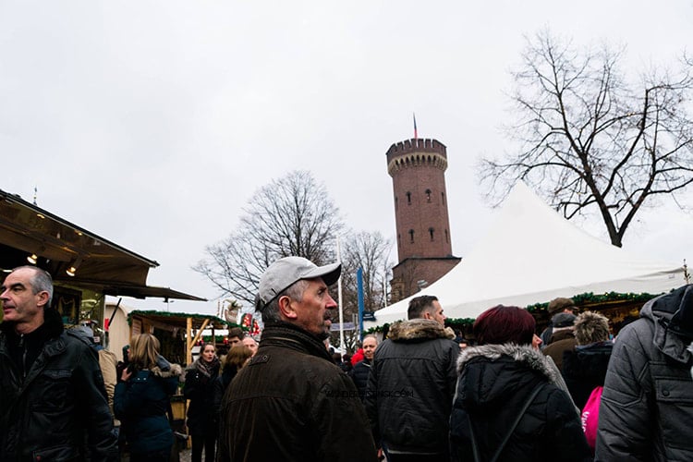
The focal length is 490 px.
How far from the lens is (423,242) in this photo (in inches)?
2005

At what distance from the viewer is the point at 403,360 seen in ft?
12.3

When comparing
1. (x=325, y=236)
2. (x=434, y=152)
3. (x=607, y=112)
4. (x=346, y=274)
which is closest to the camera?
(x=607, y=112)

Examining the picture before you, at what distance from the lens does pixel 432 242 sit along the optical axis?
167ft

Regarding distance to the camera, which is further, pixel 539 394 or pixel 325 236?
pixel 325 236

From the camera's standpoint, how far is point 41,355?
272 centimetres

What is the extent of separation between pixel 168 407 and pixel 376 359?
2.42 metres

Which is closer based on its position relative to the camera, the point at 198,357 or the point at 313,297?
the point at 313,297

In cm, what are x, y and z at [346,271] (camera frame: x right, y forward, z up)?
(-3, 3700, -303)

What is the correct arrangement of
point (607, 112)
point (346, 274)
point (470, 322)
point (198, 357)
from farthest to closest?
1. point (346, 274)
2. point (607, 112)
3. point (470, 322)
4. point (198, 357)

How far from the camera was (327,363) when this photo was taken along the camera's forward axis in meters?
1.69

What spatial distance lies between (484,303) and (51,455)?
8.02 m

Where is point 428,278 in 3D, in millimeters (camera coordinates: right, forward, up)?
(8213, 49344, -4779)

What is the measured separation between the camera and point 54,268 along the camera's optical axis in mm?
6191

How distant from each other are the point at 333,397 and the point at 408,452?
2.36 metres

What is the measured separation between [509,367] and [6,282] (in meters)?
2.76

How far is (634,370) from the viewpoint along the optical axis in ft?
6.86

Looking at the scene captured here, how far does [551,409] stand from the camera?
2.12 meters

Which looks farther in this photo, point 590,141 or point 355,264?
point 355,264

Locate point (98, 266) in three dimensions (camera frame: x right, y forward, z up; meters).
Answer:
(-3.33, 6.60, -0.48)

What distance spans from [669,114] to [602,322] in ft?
51.9

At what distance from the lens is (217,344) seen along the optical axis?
2084 cm

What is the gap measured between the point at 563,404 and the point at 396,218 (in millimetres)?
51573
